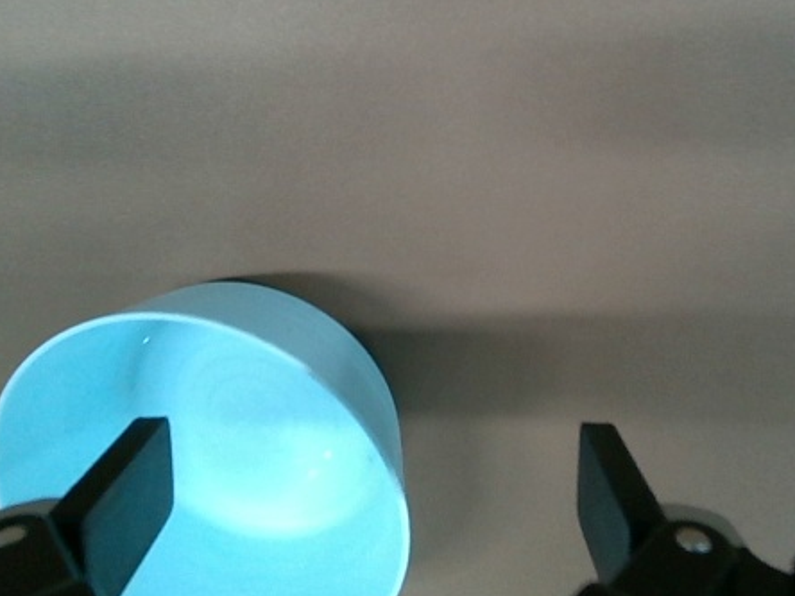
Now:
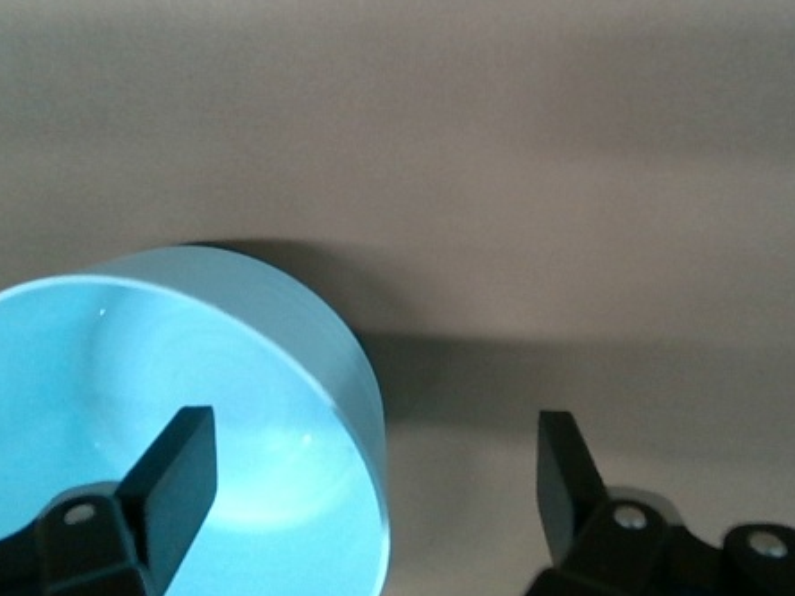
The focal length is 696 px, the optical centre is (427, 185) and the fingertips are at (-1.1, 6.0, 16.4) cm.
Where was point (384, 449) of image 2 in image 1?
[403, 451]
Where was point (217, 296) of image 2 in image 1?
[243, 322]
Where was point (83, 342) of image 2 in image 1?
[129, 376]
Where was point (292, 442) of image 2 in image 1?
[317, 455]
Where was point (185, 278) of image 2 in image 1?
[214, 309]
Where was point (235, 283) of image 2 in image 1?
[260, 312]
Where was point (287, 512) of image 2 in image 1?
[314, 519]
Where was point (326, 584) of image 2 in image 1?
[352, 584]
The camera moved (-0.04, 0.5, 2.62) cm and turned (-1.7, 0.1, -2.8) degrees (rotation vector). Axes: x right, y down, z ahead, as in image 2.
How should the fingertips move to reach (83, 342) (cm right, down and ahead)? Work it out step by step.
Match in image 1: (129, 376)
Lens distortion: small
Corrected for the turn = (129, 376) rotated by (1.7, -0.1, 2.8) degrees = (121, 339)
Parallax in x = 121 − 83 = 38 px
Pixels from centre = 121 − 427 = -306 px
Depth = (focal length × move right − pixels from centre × move ahead) ÷ parallax = (696 × (-0.04) − (-306) × 2.62) ÷ 38 = (-27.84 − (-801.72)) ÷ 38 = 773.88 ÷ 38 = 20.4 cm
Right of the camera ≈ -10.2 cm
Down from the camera ≈ 4.7 cm
Offset = (right, down, depth) − fingertips = (-10.2, 4.7, 20.4) − (-1.1, 6.0, 16.4) = (-9.1, -1.3, 4.0) cm
Between the fingers? no
